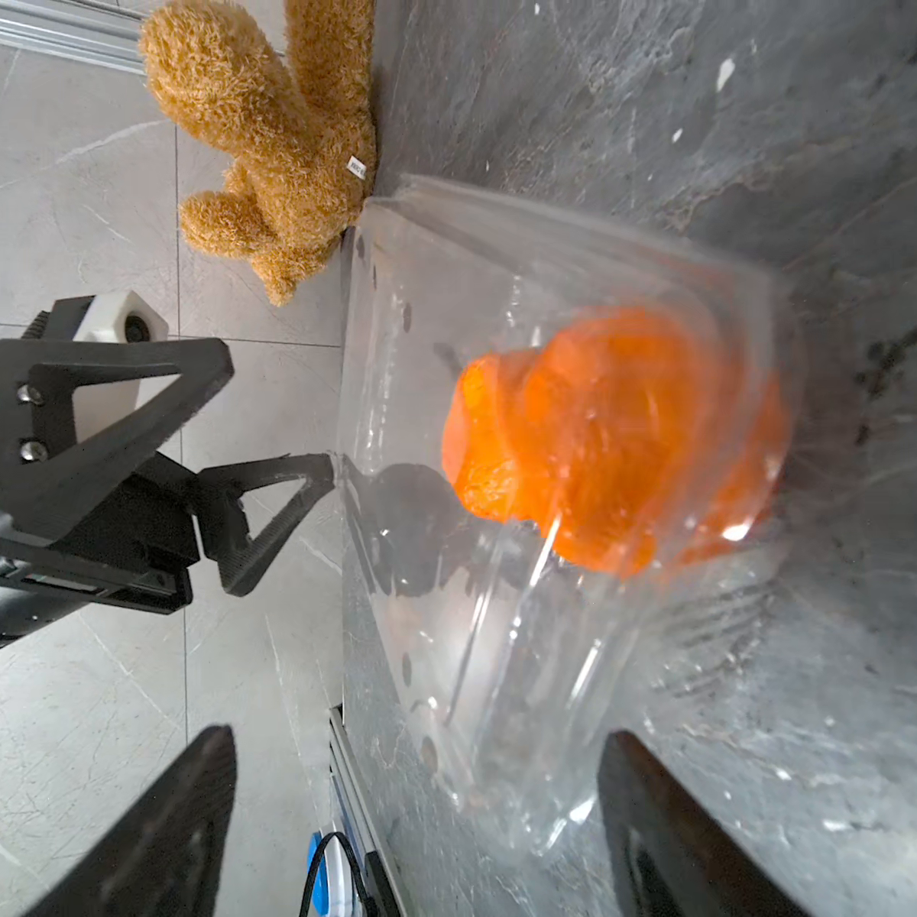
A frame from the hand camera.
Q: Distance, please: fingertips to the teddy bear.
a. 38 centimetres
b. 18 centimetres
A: a. 38 centimetres
